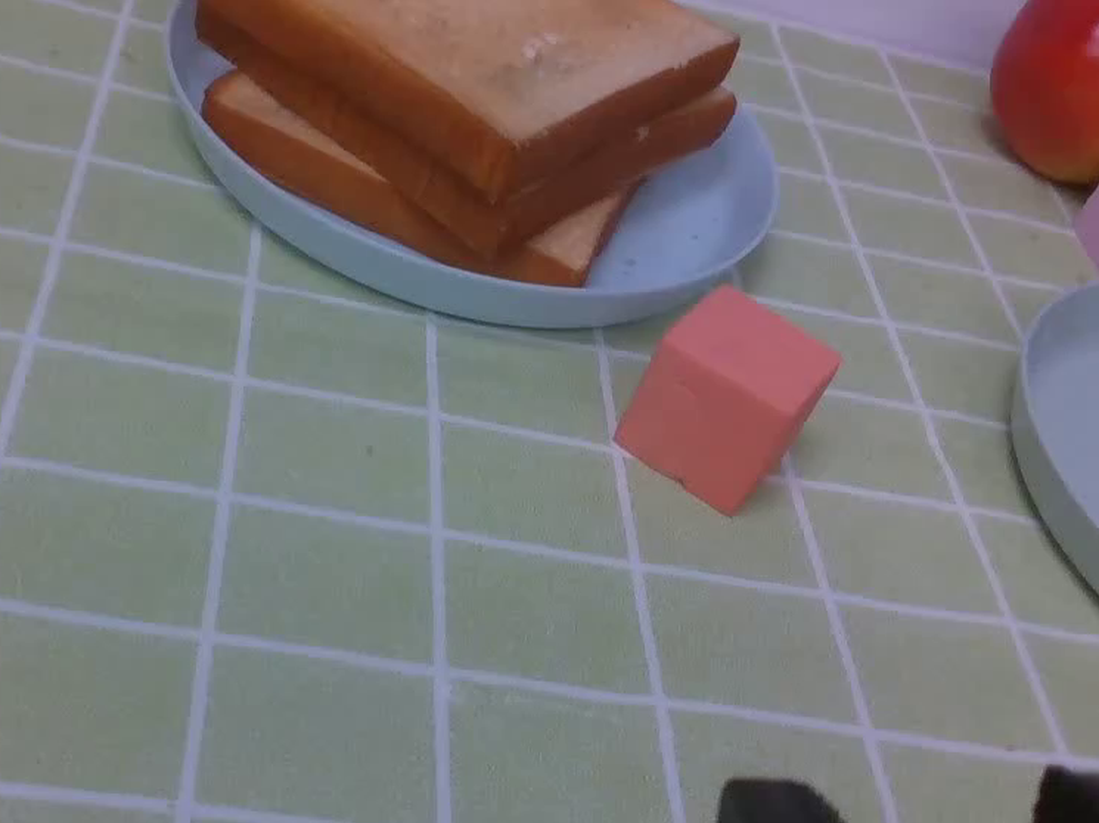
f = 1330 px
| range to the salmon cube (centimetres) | 32.1 |
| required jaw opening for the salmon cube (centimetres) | 4.0 |
